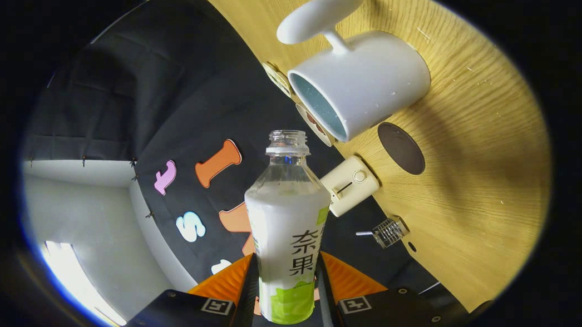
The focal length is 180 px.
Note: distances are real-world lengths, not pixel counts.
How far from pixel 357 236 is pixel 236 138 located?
770 mm

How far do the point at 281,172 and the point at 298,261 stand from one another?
0.065 metres

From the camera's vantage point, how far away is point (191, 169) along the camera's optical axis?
0.959 meters

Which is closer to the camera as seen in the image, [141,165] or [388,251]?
[388,251]

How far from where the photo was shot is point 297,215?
0.093m

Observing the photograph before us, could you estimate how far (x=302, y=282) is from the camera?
0.342 feet

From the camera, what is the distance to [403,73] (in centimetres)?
8.1

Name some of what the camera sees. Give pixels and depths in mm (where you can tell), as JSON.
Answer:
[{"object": "black cloth wall", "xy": [110, 99]}, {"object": "bottle", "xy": [287, 233], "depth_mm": 95}, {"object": "coaster", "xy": [400, 148], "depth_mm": 203}, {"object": "wooden table", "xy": [483, 155]}, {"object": "white cup", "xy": [366, 83], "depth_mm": 84}, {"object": "small cream box", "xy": [349, 186], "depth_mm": 407}]

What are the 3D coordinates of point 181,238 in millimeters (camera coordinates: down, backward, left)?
(571, -979, 748)

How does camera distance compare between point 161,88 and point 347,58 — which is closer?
point 347,58

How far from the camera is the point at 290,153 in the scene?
10.7cm

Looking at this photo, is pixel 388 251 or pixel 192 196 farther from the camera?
pixel 192 196

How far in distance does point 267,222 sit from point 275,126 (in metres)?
0.767

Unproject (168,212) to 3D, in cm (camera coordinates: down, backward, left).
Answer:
(37.2, -103.4, 86.1)

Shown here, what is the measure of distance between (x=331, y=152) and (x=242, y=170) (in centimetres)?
41.7

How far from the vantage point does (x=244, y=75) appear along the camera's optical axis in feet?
3.019

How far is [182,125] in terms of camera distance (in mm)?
1026

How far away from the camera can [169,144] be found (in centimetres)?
106.3
